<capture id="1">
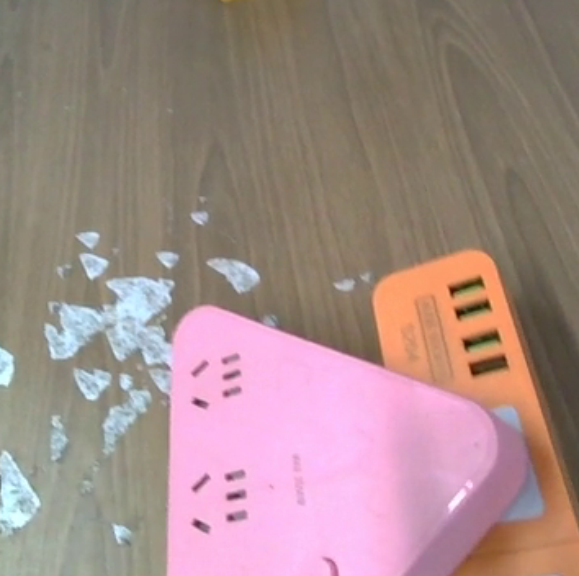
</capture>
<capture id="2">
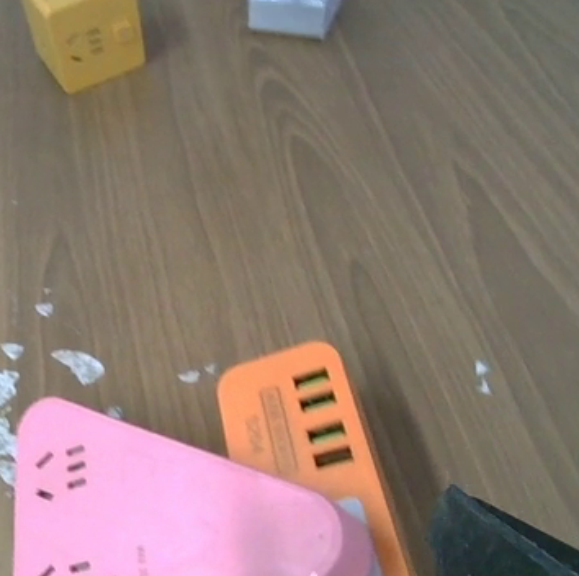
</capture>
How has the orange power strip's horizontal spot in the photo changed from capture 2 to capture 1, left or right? right
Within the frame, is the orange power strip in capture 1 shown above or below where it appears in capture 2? above
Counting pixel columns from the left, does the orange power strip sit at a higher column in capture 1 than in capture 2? yes
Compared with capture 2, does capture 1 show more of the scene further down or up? down
